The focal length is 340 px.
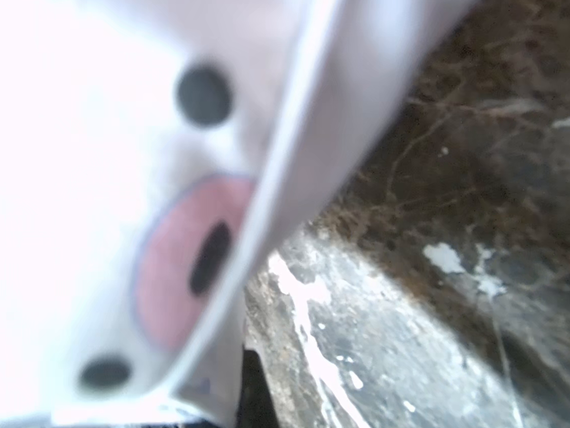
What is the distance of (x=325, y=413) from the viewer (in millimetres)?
153

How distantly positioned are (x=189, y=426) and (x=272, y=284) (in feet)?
0.31

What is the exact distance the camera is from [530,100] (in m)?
0.10

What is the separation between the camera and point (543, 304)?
0.331ft

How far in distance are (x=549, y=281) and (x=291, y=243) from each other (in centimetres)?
8.2

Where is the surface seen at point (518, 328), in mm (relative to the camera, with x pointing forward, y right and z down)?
(105, 61, 28)

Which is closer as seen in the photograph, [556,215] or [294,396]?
[556,215]

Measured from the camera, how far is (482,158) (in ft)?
0.34

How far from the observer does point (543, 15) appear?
0.09 metres

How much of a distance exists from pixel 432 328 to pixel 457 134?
0.06 m

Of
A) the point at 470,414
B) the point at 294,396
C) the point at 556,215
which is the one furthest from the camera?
the point at 294,396

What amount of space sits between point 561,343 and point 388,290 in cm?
4.3

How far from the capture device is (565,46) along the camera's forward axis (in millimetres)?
89

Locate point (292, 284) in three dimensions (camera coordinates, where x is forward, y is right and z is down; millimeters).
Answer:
(155, 2, 28)

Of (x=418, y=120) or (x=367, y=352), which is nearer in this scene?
(x=418, y=120)

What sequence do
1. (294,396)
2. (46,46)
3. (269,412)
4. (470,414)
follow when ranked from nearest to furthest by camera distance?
(46,46), (269,412), (470,414), (294,396)

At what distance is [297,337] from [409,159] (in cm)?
8.5

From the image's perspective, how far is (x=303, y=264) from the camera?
149 millimetres

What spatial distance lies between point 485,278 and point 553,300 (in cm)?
1.4

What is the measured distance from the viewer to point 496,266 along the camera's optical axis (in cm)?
10.6

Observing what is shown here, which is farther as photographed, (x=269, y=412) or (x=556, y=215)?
(x=556, y=215)

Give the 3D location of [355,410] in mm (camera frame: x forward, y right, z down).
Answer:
(143, 25, 68)

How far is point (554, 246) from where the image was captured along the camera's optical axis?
9.7 centimetres
